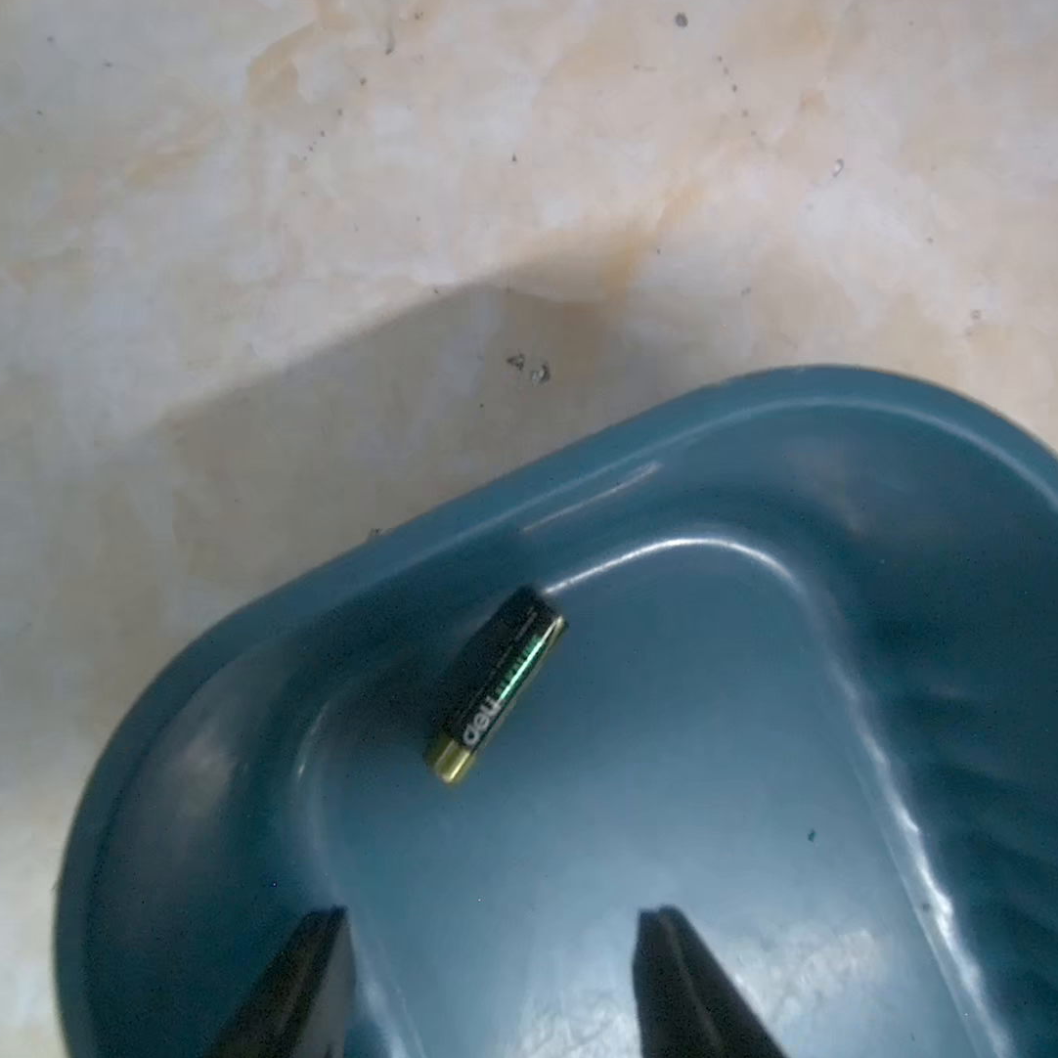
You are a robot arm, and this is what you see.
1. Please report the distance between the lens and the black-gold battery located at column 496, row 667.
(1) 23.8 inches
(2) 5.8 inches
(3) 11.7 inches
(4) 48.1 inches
(2) 5.8 inches
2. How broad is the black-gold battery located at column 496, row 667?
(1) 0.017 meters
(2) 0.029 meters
(1) 0.017 meters
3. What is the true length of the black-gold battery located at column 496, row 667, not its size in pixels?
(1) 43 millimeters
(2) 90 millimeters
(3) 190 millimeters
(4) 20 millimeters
(1) 43 millimeters
